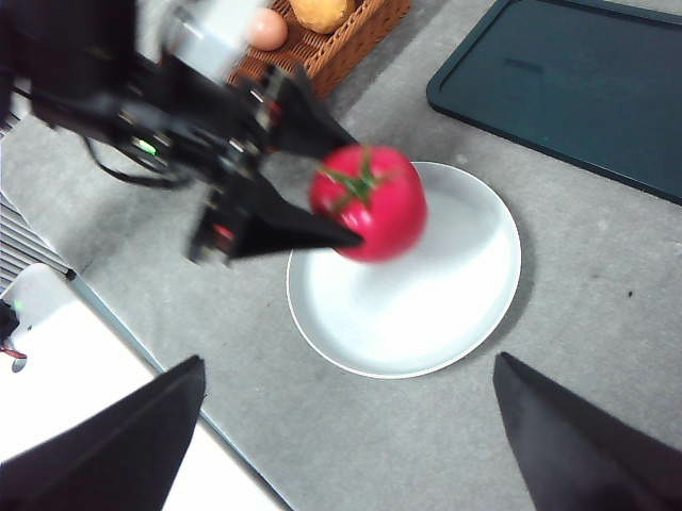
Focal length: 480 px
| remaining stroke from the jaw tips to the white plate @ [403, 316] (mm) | 218 |
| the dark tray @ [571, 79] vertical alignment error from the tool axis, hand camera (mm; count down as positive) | -63 |
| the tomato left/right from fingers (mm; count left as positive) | -9 |
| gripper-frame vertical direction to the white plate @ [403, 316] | down |
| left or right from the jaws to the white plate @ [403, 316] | right |
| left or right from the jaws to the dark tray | right |
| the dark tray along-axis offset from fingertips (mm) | 330 |
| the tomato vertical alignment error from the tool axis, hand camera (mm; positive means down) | -8 |
